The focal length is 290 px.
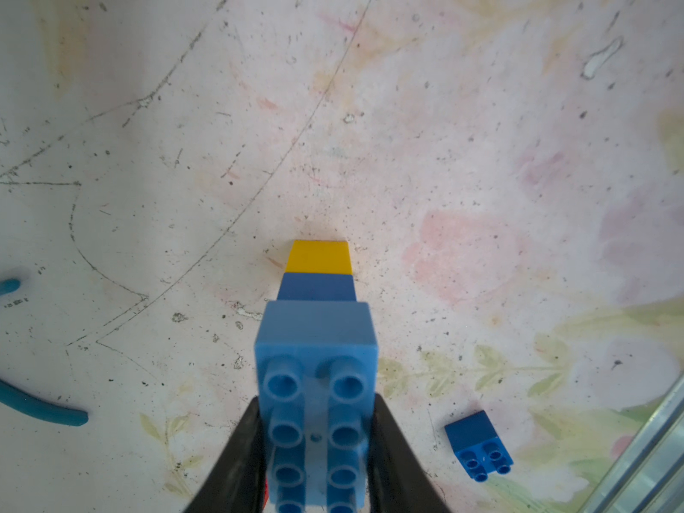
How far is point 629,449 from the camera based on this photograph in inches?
9.51

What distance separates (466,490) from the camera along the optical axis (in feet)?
0.846

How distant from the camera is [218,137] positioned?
0.466 ft

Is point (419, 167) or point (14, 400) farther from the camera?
point (14, 400)

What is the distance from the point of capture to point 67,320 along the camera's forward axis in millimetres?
179

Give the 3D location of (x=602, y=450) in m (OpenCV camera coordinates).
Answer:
(0.197, 0.138, 0.242)

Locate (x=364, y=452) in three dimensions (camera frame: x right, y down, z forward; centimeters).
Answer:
(0.6, 5.2, 8.4)

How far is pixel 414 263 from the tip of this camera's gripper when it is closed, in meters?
0.104

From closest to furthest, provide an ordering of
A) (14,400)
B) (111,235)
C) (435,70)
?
(435,70)
(111,235)
(14,400)

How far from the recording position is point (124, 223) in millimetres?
157

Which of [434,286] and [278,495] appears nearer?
[278,495]

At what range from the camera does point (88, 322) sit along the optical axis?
0.593 ft

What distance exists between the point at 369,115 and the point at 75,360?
251 mm

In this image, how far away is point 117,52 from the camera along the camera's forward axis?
0.412ft

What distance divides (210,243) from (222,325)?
0.055 meters

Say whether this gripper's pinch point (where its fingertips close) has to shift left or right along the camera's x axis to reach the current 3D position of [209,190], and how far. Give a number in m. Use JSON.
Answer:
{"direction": "left", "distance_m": 0.065}

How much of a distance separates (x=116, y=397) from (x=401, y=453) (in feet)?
0.780

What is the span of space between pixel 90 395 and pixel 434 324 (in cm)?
25.8

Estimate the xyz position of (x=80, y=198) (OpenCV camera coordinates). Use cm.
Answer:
(-14.9, -3.1, 15.0)

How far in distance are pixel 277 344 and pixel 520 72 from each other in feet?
0.514

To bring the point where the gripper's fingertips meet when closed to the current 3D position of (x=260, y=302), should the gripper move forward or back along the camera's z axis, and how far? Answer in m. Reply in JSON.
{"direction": "forward", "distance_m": 0.085}

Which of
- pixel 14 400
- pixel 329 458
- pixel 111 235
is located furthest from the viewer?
pixel 14 400

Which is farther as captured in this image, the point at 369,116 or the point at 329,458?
the point at 369,116

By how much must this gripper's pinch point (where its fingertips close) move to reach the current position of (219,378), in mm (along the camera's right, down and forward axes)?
(-81, 35, 107)

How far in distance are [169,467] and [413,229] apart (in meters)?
0.273

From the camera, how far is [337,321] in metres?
0.082

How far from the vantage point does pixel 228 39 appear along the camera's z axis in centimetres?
12.7
